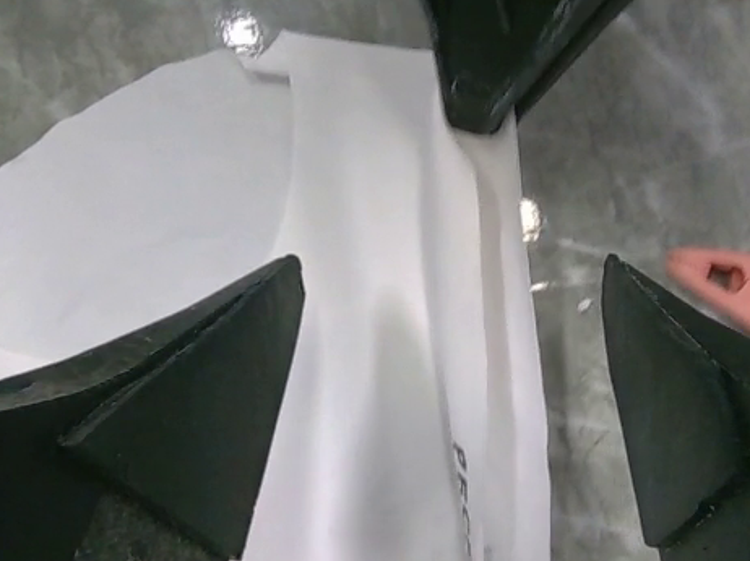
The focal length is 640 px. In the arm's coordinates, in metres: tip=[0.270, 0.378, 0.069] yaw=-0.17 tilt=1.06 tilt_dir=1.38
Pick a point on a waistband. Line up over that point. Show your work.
Waistband: at (426, 344)
Going straight down, the gripper lands at: (449, 284)
Error right in the image ≈ -0.008 m
Error up in the image ≈ -0.018 m
Image right, in the arm's axes = (cos(yaw), sin(yaw)) = (cos(-0.17), sin(-0.17)) = (0.986, -0.169)
Image up, in the arm's axes = (-sin(yaw), cos(yaw)) = (0.169, 0.986)
Move = error right × image right + error up × image up = -0.008 × (0.986, -0.169) + (-0.018) × (0.169, 0.986) = (-0.011, -0.016) m
New position = tip + move = (0.270, 0.378) + (-0.011, -0.016) = (0.259, 0.362) m
Distance to move = √((-0.011)² + (-0.016)²) = 0.019 m
Lined up already (within 0.02 m)? 0.019 < 0.02, so yes
